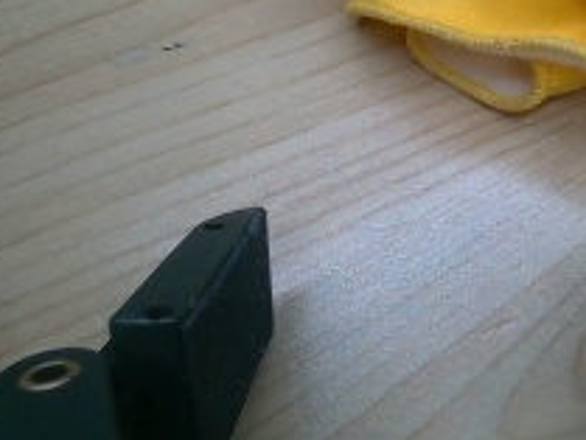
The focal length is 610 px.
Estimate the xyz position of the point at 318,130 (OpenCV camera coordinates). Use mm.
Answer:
(6, -19, 128)

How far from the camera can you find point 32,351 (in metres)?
0.11

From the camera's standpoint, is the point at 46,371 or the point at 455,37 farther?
the point at 455,37

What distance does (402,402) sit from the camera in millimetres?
99

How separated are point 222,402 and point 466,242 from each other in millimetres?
57

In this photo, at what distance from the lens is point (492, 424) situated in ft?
0.31

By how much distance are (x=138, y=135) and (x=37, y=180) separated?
21mm

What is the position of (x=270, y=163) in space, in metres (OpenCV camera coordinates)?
(-0.004, -0.011, 0.126)

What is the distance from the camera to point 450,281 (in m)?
0.11

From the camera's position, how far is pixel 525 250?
108mm

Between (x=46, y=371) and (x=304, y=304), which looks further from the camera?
(x=304, y=304)

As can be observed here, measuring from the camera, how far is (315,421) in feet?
0.33

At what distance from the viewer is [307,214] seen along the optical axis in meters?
0.12

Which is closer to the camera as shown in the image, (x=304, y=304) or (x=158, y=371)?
(x=158, y=371)

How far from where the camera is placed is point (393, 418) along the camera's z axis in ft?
0.32

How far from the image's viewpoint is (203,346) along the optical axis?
70 millimetres

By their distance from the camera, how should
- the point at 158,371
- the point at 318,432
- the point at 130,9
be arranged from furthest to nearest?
1. the point at 130,9
2. the point at 318,432
3. the point at 158,371

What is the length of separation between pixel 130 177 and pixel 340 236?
4.5cm

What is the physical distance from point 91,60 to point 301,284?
7.5 cm

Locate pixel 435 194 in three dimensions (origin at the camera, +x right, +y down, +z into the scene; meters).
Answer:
(0.028, -0.005, 0.117)

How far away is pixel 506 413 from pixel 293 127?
0.231 feet

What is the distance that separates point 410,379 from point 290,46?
8.1cm

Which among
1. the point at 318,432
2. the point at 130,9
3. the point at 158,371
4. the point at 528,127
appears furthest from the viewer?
the point at 130,9
